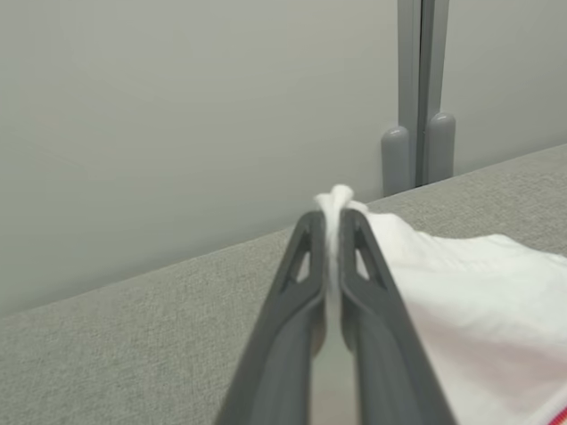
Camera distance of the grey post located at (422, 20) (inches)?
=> The depth is 18.2 in.
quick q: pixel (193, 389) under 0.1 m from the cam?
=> No
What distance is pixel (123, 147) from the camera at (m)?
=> 0.513 m, roughly.
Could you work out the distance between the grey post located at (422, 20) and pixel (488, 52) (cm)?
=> Around 10.4 cm.
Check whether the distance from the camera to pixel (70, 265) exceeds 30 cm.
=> Yes
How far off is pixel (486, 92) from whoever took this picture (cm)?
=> That's 53.5 cm.
